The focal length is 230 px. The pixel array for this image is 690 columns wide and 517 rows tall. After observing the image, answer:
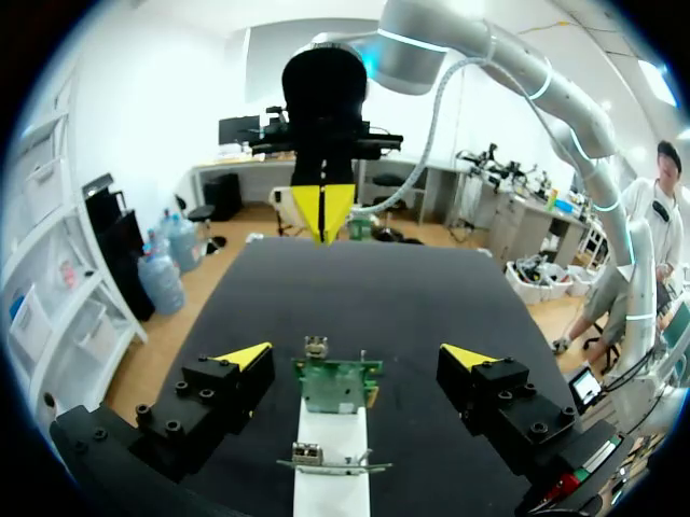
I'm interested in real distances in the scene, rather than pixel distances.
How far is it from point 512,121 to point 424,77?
303.1cm

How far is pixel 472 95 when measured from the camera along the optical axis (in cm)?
189.5

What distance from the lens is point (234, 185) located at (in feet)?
8.097

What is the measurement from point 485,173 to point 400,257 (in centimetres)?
186.8

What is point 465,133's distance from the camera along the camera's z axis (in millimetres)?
2165

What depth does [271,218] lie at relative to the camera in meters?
2.501

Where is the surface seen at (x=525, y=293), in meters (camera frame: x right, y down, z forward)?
(1.324, 0.230, 1.395)

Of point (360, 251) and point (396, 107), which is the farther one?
point (396, 107)

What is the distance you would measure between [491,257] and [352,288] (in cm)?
43.5

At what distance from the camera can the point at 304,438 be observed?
201mm

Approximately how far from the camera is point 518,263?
1.503m

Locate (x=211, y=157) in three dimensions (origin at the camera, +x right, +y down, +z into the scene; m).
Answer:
(-1.809, -1.345, 2.241)

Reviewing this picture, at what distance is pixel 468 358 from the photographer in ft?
0.288

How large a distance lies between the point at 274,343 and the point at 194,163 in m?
2.654

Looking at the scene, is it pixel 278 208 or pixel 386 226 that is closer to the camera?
pixel 278 208

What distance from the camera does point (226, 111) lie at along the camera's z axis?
2.110 meters

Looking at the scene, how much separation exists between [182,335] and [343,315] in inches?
50.64

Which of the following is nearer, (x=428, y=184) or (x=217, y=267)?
(x=217, y=267)

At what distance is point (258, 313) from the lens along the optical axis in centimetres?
36.6

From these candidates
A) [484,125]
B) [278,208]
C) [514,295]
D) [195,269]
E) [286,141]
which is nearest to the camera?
[286,141]

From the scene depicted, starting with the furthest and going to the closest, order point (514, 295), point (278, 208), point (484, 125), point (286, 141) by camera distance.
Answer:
point (484, 125) → point (278, 208) → point (514, 295) → point (286, 141)

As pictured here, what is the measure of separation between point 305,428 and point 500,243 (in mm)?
2010

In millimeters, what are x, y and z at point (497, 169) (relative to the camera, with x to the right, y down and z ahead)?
(1249, -826, 1586)
